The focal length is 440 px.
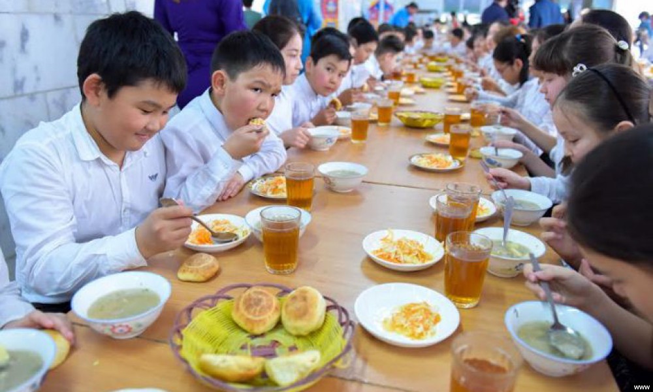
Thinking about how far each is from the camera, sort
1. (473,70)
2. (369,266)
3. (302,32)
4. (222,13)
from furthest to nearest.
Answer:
1. (473,70)
2. (302,32)
3. (222,13)
4. (369,266)

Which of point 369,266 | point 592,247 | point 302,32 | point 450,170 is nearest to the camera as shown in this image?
point 592,247

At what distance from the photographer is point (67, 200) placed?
4.67 ft

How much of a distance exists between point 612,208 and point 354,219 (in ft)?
3.03

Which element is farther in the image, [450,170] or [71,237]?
[450,170]

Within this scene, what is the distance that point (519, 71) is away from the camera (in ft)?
14.6

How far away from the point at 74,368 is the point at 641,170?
1.11 meters

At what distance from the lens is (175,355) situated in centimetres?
82

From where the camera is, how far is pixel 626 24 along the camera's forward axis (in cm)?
277

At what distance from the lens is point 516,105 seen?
13.8ft

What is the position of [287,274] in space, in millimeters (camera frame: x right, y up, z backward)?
(-110, -222, -1241)

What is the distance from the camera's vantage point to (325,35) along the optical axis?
134 inches

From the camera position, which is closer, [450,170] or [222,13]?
[450,170]

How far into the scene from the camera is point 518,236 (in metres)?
1.44

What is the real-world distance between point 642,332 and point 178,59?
5.28 feet

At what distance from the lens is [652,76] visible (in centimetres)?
625

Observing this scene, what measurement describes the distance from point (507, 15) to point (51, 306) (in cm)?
962

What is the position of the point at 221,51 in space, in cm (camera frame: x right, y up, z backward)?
(-51, 71, -216)

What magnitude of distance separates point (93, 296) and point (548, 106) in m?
3.39

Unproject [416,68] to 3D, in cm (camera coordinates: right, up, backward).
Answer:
(149, 211, -731)

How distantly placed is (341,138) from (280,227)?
1.65 m

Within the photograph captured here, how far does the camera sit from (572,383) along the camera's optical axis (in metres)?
0.87

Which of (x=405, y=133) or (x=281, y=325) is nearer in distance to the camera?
(x=281, y=325)
